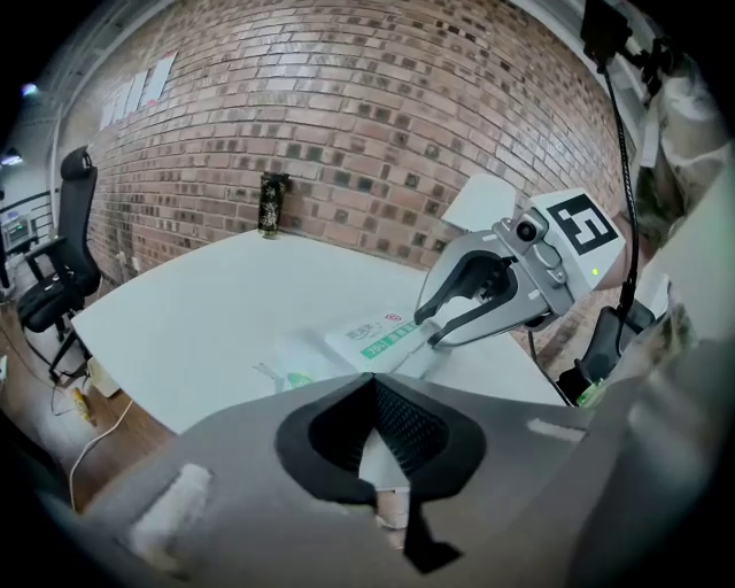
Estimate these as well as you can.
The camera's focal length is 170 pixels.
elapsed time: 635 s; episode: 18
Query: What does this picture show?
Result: A fisheye view from a gripper shows another grey gripper with black fingers at a white and green packet on a white table, with a brick wall behind.
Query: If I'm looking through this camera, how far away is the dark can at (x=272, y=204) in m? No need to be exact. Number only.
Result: 0.46
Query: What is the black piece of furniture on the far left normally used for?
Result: Sitting on
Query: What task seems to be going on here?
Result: Handling a plastic packet with grippers
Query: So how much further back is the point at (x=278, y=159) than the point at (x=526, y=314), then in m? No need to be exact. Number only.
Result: 0.35
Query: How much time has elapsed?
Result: 635 s
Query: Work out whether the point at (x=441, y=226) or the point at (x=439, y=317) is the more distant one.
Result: point at (x=441, y=226)
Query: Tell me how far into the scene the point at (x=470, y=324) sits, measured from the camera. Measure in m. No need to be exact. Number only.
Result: 0.12
